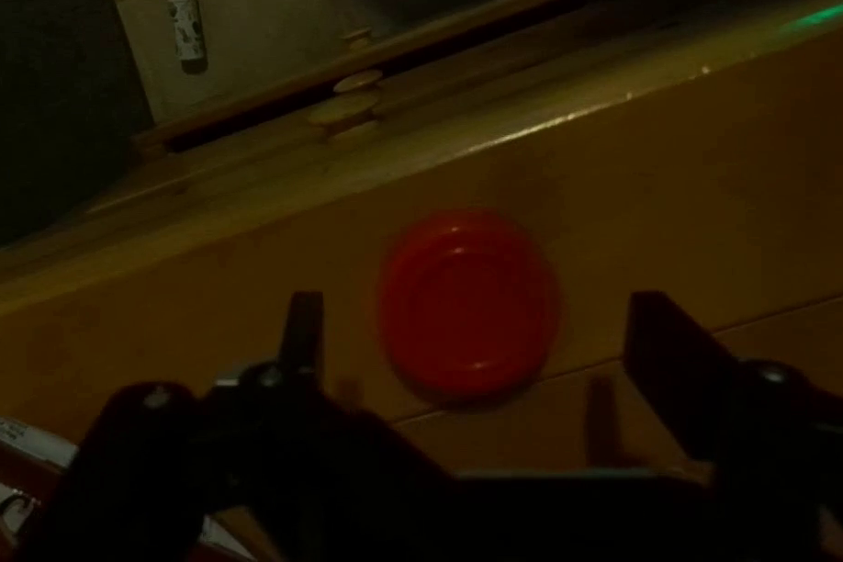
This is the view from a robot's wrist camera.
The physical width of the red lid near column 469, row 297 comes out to 57 mm.
